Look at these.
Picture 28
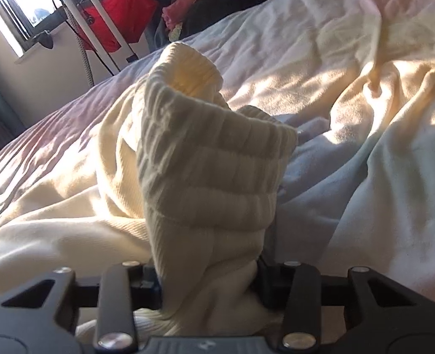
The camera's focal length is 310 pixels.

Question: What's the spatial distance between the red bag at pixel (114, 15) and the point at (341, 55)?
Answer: approximately 1.15 metres

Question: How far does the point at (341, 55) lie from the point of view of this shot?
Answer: approximately 0.36 metres

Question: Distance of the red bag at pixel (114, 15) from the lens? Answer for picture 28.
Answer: approximately 1.17 metres

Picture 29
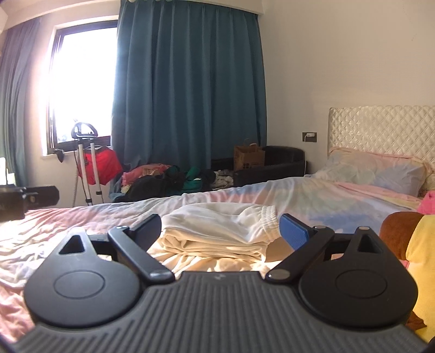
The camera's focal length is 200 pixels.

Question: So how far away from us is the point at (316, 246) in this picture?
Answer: approximately 0.07 metres

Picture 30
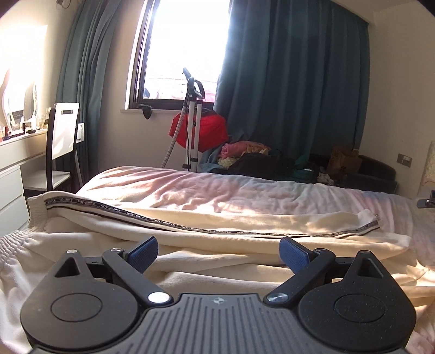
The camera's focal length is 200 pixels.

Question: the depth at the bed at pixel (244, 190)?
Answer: approximately 0.65 metres

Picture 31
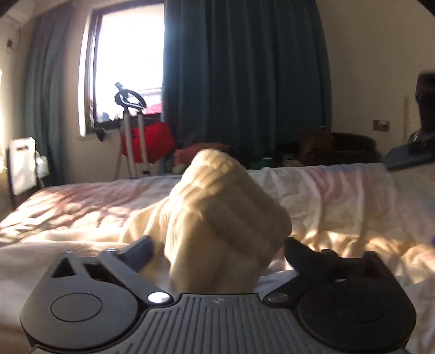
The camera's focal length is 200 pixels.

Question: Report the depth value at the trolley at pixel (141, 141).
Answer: approximately 1.22 metres

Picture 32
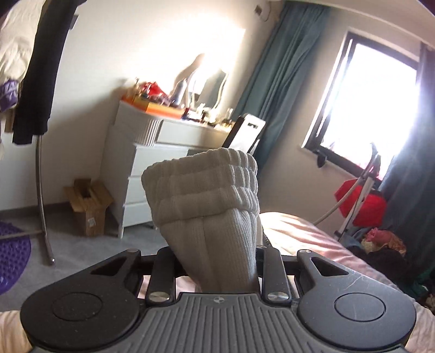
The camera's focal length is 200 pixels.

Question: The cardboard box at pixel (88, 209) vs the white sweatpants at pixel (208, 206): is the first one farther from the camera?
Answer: yes

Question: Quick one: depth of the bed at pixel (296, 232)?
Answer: approximately 0.60 metres

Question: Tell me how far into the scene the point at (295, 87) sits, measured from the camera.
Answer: approximately 1.63 metres

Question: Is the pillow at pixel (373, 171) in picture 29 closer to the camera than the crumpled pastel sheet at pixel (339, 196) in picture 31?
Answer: no

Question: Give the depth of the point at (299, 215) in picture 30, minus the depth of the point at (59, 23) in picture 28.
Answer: -0.96 metres

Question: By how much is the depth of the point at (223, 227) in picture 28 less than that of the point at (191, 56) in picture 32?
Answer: 1.17 metres

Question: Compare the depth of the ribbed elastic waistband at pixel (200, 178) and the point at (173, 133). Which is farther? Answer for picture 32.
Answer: the point at (173, 133)

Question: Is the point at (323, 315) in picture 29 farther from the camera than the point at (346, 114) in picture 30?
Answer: no

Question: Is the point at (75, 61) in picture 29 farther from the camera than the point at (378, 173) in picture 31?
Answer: yes

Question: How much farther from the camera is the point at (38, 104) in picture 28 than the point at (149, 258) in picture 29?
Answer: 1.66 metres

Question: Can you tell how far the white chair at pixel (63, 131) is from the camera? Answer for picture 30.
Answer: approximately 1.00 metres

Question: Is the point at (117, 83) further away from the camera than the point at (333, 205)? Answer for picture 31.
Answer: yes

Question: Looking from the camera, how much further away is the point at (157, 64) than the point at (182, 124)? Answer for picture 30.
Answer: approximately 0.31 metres

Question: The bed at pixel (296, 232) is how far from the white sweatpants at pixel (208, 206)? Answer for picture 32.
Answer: approximately 0.58 metres

